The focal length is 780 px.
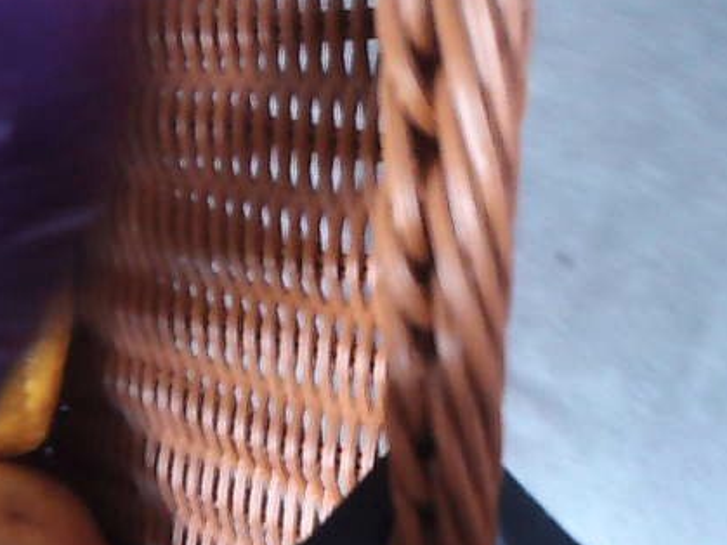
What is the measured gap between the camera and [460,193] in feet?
0.28

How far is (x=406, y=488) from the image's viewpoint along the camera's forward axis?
93 mm

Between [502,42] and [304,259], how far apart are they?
9.7cm

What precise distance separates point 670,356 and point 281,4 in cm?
20.0

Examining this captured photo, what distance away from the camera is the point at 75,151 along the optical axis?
0.19m

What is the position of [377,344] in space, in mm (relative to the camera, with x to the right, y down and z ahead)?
(3, 15, 160)

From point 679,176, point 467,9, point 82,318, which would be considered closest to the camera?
point 467,9

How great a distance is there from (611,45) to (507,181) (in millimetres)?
236

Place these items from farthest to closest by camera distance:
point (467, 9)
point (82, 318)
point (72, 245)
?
1. point (82, 318)
2. point (72, 245)
3. point (467, 9)

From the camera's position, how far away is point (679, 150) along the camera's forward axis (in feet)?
0.94

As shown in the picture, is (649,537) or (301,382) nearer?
(301,382)

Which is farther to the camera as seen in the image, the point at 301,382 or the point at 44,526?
the point at 44,526

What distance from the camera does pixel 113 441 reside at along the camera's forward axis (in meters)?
0.21

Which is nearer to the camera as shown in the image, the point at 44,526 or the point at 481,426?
the point at 481,426

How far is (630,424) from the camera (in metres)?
0.30

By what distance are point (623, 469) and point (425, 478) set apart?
0.24 metres

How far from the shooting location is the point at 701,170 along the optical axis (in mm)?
282

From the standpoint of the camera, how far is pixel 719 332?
283mm

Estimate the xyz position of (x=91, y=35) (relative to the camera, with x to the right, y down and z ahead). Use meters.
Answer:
(-0.059, -0.052, 0.184)

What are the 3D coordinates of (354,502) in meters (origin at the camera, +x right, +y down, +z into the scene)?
(-0.001, 0.031, 0.105)

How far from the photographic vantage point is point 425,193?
8.9 centimetres

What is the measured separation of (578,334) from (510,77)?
0.777 feet

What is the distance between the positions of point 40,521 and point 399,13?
17.0 cm
